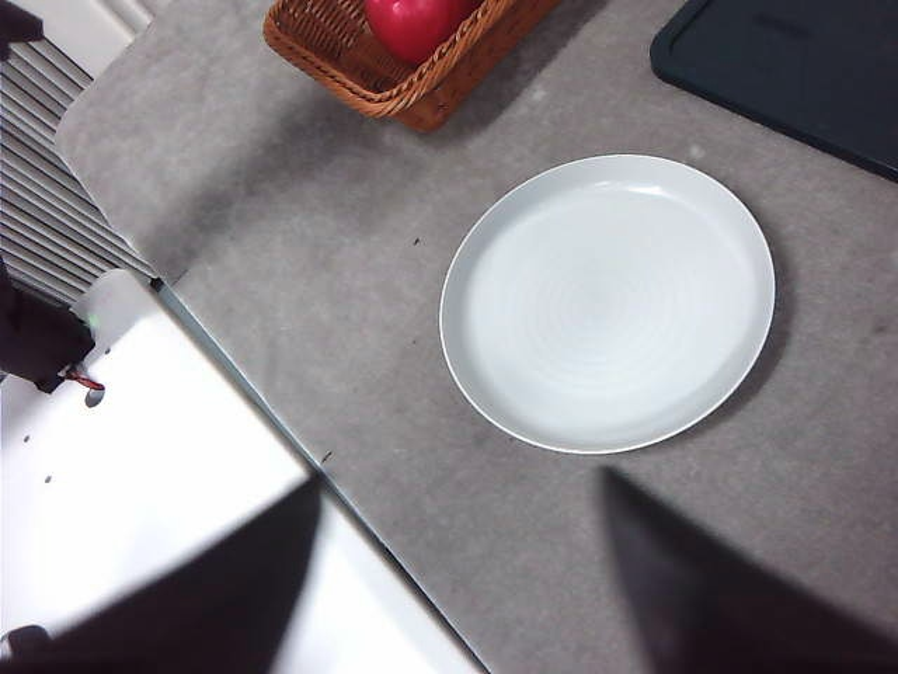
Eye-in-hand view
### Please estimate how far the dark tray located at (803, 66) lies ahead of the gripper tips along its pointing axis. No need to be exact.
Around 31 cm forward.

### Please estimate how far the white plate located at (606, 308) lies ahead of the gripper tips along its pointing axis. No need to be exact.
Around 24 cm forward.

### Please estimate how far the tomato lies ahead of the gripper tips along its pointing axis. No need to be exact.
Around 40 cm forward.

### For alignment with the white plate, is a rightward move of the end effector required? (Y/N)
Y

### Tell me if the tool tip is pointed at the tomato with no more than 5 cm of miss. (Y/N)
N

### Is the dark tray on the gripper's right or left side?
It's right for the dark tray.

